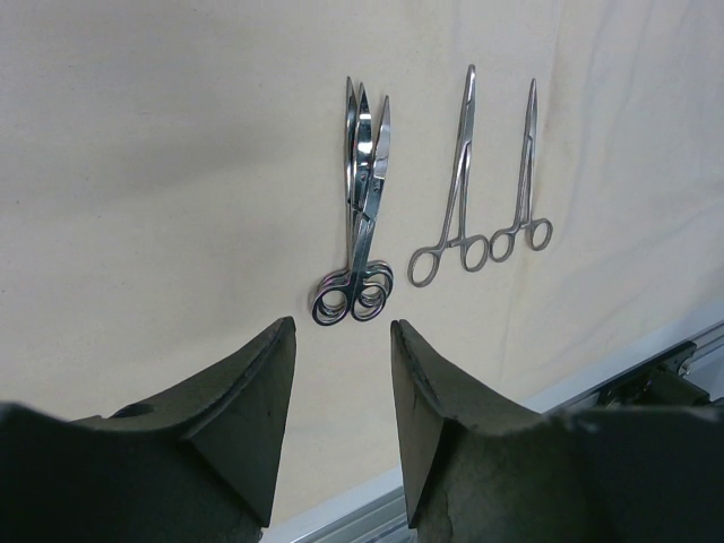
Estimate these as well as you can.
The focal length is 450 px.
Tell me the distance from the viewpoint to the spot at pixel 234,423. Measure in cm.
Somewhere near 7.9 centimeters.
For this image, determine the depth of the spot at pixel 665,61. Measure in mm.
Close to 334 millimeters.
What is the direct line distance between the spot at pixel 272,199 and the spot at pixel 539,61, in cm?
Roughly 19.0 centimeters in a straight line.
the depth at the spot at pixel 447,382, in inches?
3.6 inches from the camera.
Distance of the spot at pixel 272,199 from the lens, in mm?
Depth: 230 millimeters.
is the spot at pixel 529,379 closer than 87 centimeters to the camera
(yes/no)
Yes.
